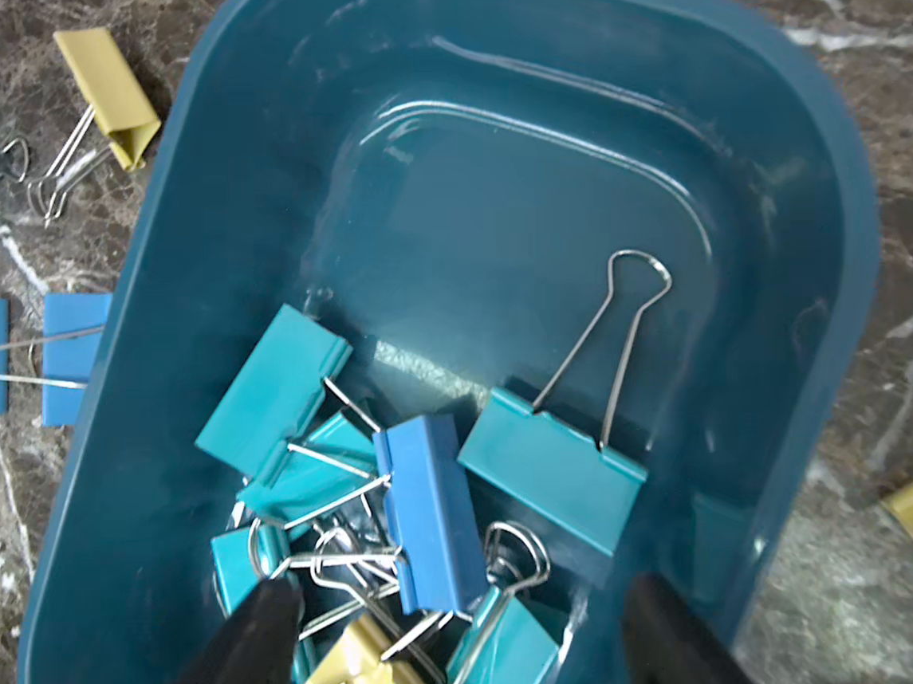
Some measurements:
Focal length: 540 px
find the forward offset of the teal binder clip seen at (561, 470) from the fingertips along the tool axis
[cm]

5.9 cm.

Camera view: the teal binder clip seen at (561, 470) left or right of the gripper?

Right.

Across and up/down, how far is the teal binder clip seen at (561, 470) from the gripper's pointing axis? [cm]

Right: 3.1 cm and down: 2.4 cm.

